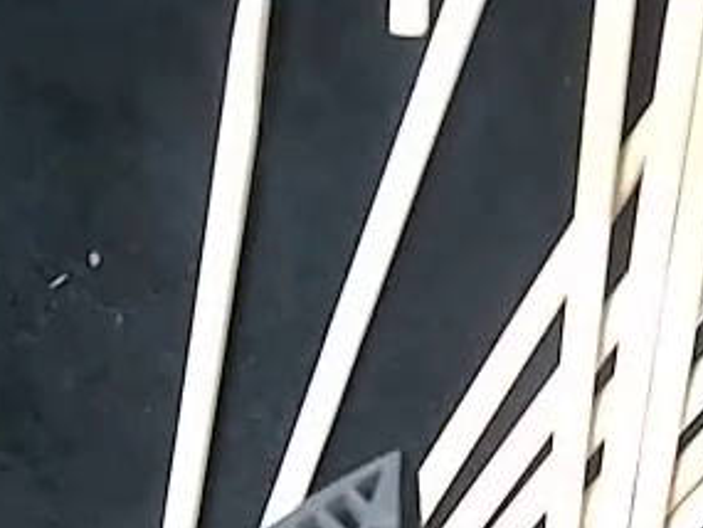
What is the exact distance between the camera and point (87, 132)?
18.2 cm

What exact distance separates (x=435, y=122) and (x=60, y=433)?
0.09 metres

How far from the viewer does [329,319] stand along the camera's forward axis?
0.19 metres

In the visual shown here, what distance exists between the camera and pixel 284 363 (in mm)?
189

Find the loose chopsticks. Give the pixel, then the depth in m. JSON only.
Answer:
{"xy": [696, 235], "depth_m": 0.171}

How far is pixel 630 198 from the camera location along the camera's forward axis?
0.566ft

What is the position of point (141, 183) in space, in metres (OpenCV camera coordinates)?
(-0.033, -0.013, 0.184)

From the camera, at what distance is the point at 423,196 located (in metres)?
0.18

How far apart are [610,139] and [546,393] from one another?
0.143 feet

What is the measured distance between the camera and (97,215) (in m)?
0.19

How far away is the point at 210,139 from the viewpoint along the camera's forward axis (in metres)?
0.18

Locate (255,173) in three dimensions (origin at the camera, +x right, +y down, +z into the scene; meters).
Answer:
(-0.015, -0.014, 0.180)

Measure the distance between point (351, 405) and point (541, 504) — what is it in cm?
3.7

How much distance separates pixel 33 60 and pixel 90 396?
0.183ft

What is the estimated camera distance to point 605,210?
0.17 meters
